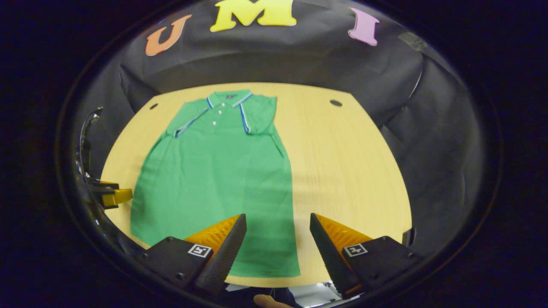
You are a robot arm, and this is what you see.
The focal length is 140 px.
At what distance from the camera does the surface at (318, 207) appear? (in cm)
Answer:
21.5 centimetres
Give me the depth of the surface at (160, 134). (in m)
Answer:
0.297 metres
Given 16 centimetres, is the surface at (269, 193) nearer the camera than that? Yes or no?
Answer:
no
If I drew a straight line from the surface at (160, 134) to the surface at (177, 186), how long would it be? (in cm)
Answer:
22.5 centimetres
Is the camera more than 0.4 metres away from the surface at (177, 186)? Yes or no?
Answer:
no
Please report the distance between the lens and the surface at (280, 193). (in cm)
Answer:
22.7 centimetres
